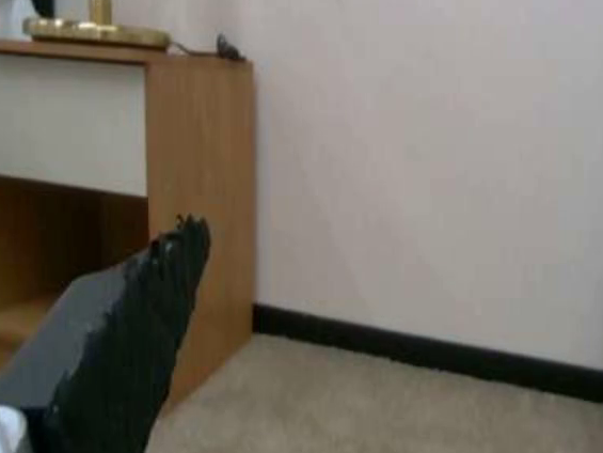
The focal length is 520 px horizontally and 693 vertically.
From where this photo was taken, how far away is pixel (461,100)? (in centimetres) 95.2 cm
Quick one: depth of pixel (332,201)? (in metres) 1.075 m
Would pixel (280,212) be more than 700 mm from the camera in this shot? Yes
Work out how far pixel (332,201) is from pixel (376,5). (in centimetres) 30.2 cm
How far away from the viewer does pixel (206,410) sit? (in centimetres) 90.8 cm
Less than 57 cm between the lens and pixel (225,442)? No
